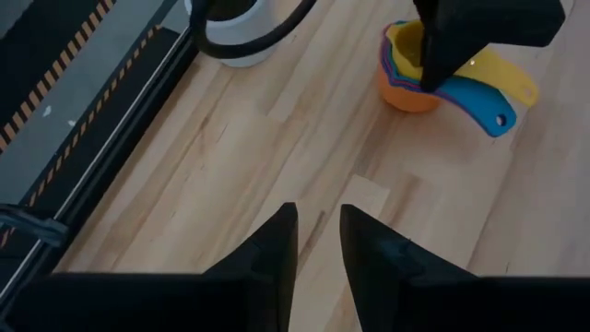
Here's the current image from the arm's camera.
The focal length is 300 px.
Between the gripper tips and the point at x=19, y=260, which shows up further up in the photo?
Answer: The gripper tips
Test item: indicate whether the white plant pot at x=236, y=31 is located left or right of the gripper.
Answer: Left
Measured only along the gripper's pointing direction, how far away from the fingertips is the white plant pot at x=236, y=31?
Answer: Roughly 9.9 in
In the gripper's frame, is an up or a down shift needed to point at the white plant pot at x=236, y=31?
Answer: Up
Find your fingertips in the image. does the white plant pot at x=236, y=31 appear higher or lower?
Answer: Higher
